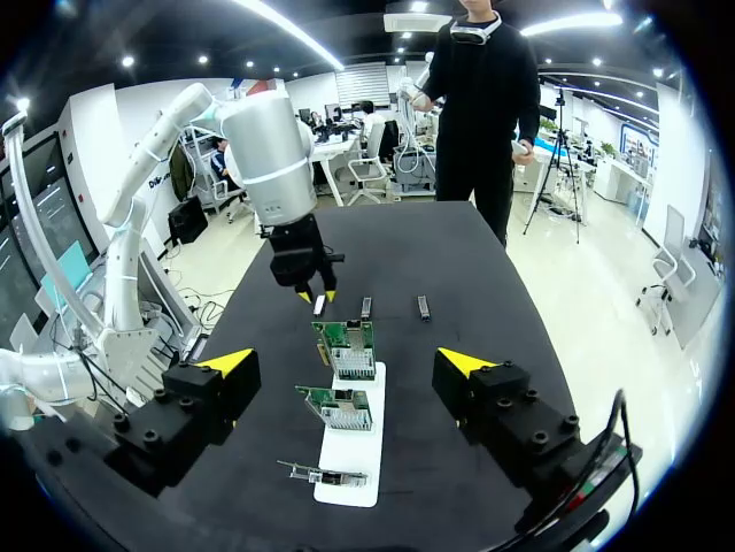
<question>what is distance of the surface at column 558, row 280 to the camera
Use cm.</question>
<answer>137.5</answer>
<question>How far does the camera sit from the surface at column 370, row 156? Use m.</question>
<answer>2.044</answer>
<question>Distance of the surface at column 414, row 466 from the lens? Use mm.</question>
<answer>227</answer>
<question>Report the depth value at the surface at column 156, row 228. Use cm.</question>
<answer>259.5</answer>
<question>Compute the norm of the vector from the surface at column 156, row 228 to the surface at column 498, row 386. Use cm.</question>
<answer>387.4</answer>
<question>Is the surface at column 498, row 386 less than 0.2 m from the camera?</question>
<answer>yes</answer>
